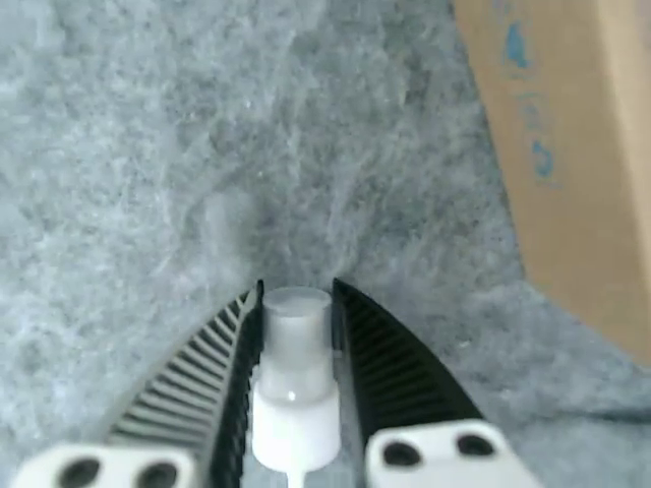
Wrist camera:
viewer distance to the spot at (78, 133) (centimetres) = 11.7
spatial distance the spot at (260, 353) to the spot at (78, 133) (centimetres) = 7.3
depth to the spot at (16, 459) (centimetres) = 14.0
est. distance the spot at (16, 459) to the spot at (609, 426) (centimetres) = 18.0
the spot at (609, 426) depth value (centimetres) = 13.7
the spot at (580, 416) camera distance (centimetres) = 13.7
